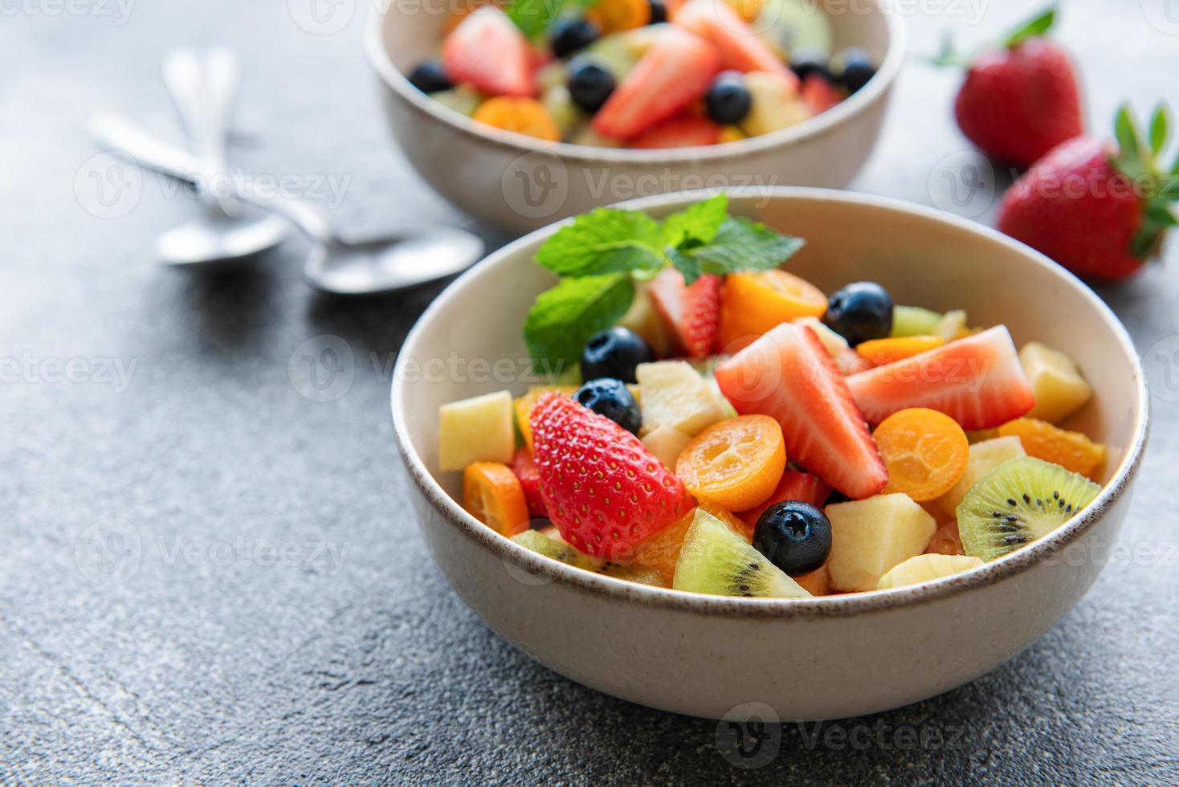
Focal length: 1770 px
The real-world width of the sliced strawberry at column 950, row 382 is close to 2 cm.
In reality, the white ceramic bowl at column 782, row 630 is 14 cm wide.
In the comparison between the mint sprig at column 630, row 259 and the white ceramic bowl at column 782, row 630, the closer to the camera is the white ceramic bowl.
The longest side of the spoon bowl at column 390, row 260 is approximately 5 cm.
